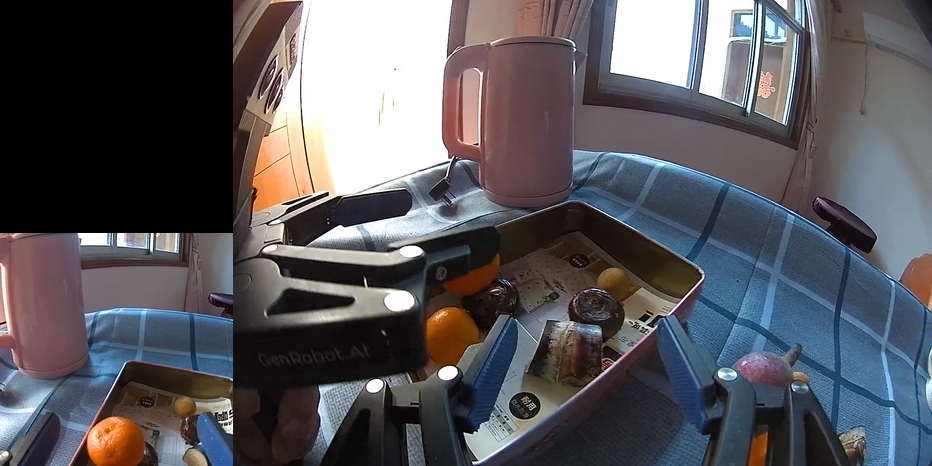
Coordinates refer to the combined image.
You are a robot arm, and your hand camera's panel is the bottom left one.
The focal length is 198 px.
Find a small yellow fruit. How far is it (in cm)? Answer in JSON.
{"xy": [185, 406], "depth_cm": 22.2}
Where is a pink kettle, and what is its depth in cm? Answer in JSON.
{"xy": [42, 302], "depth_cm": 25.0}
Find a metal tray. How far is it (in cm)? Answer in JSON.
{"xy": [178, 373], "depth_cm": 25.0}
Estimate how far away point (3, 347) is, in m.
0.26
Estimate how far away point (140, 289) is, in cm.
158.4
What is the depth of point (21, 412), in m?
0.22
